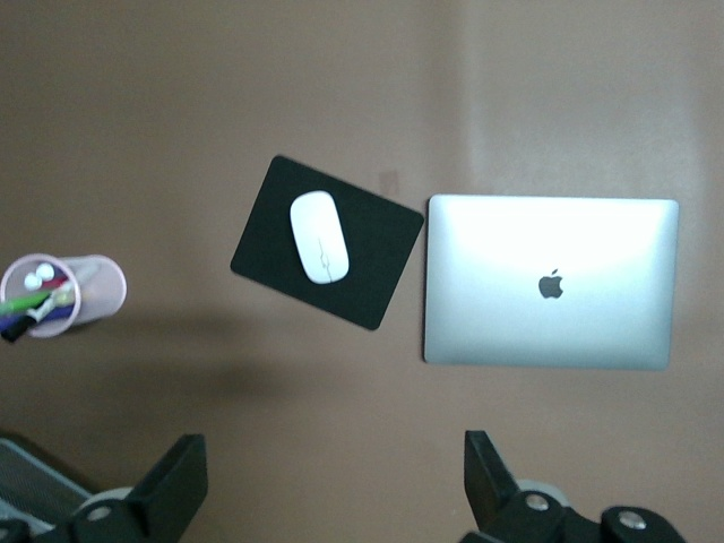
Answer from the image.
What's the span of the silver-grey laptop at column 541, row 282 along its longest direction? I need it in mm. 302 millimetres
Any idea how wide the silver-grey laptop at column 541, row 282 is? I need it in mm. 207 millimetres
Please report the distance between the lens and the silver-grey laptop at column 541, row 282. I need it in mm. 538 millimetres
